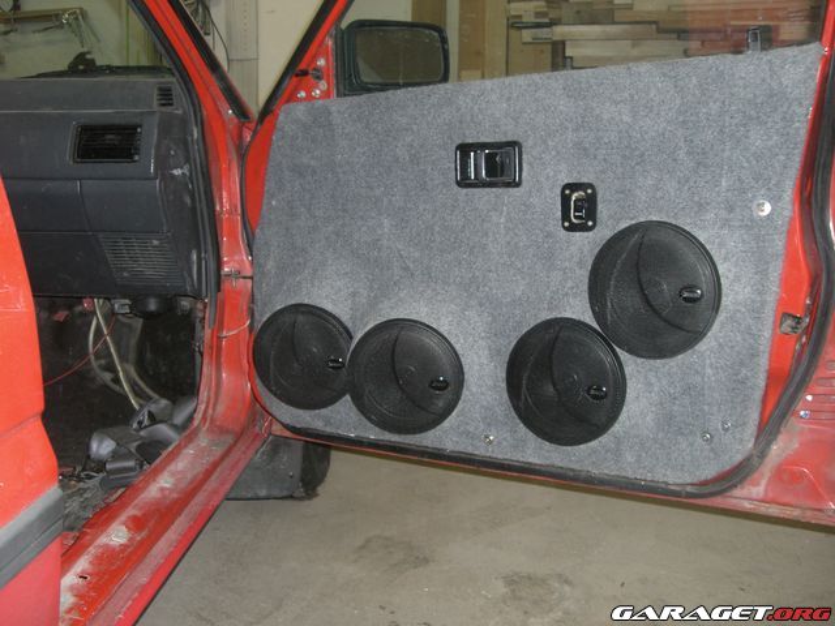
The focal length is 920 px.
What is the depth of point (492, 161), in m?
1.32
